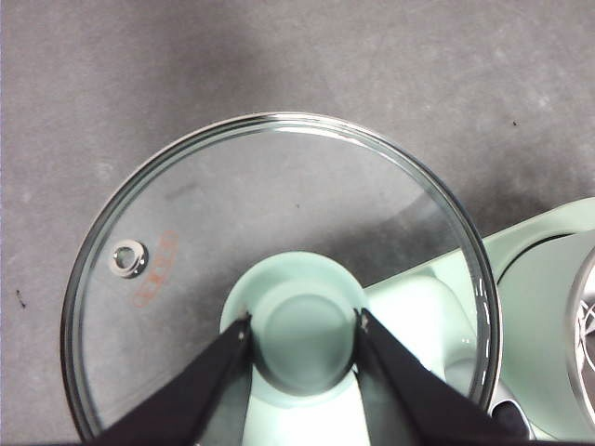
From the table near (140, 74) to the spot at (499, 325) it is 35 centimetres.
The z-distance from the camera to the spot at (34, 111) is 36 centimetres.
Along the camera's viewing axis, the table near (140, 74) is 38 centimetres out.
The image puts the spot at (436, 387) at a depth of 8 centimetres.
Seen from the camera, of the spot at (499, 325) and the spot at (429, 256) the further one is the spot at (429, 256).
